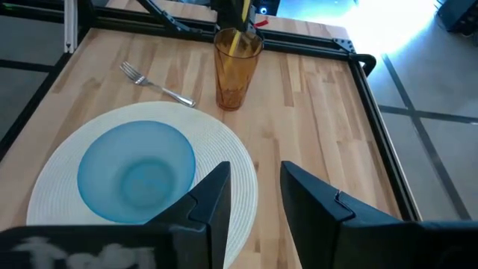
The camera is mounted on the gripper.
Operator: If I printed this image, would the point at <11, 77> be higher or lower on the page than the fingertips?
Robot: The point at <11, 77> is higher in the image.
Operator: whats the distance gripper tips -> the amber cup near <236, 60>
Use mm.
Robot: Looks like 337 mm.
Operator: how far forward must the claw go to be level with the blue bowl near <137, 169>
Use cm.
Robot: I'd say 29.0 cm.
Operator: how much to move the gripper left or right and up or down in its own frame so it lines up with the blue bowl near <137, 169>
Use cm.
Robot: Go 19.3 cm to the left and 15.9 cm down.
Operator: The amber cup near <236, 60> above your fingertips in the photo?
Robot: Yes.
